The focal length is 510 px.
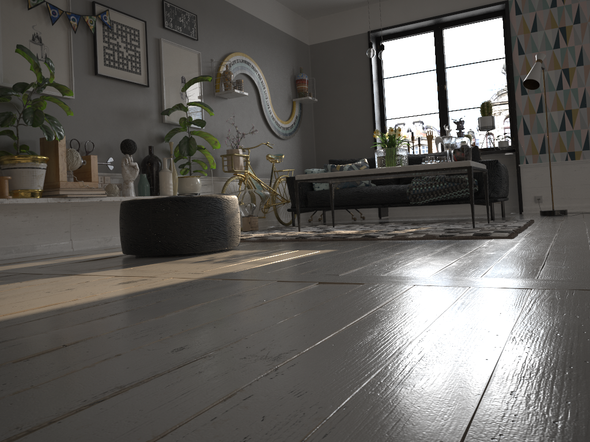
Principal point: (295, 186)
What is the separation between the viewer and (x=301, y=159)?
7.18 metres

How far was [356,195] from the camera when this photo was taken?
541cm

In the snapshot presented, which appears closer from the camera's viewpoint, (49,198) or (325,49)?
(49,198)

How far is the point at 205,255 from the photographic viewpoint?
9.46 ft

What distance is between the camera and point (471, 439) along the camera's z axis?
1.76 feet

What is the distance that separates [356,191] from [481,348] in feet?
15.1

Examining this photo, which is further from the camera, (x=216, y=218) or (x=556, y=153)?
(x=556, y=153)

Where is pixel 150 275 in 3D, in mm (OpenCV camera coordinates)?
(-584, 362, 2056)

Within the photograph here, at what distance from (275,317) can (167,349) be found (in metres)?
0.30

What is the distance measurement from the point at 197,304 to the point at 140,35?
3790 millimetres

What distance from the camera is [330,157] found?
7431mm

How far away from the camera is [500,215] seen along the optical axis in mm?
5967

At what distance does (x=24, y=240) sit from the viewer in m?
3.52

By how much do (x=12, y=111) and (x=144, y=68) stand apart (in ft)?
4.43

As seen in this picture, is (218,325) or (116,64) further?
(116,64)

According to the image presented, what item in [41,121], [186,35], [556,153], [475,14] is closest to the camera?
[41,121]

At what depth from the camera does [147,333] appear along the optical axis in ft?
3.57

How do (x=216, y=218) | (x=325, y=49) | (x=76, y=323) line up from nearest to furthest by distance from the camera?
(x=76, y=323) < (x=216, y=218) < (x=325, y=49)

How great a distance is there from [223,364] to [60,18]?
378cm

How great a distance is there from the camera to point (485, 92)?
35720 mm

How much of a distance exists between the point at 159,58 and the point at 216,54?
0.93 meters

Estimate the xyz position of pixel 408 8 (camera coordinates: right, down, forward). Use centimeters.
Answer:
(153, -240, 688)

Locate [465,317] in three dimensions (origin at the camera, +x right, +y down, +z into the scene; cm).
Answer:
(36, 28, 108)
